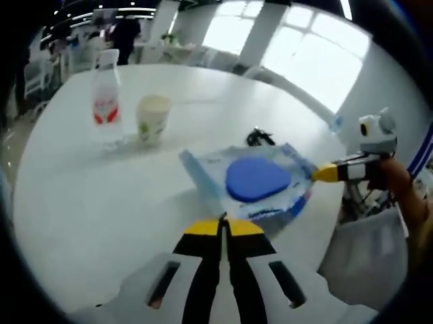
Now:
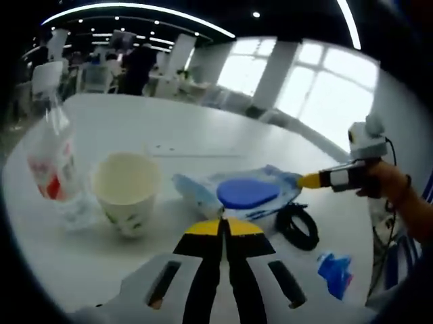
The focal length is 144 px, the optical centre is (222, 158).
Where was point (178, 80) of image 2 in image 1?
[163, 45]
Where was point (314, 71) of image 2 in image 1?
[302, 33]
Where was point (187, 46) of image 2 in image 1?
[170, 11]
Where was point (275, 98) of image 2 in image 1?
[262, 57]
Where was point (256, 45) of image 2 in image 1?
[242, 6]
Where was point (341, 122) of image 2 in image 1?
[328, 84]
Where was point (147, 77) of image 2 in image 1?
[132, 47]
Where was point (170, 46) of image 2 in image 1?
[152, 12]
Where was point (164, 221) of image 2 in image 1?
[172, 137]
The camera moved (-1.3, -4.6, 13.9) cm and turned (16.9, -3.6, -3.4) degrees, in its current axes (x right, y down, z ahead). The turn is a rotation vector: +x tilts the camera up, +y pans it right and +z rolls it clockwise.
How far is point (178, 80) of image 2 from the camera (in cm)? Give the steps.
In image 1: (163, 45)
Lens distortion: too large to triangulate
Estimated depth: about 256.8 cm
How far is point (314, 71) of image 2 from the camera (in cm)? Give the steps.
In image 1: (302, 33)
Lens distortion: too large to triangulate
Estimated depth: about 182.5 cm
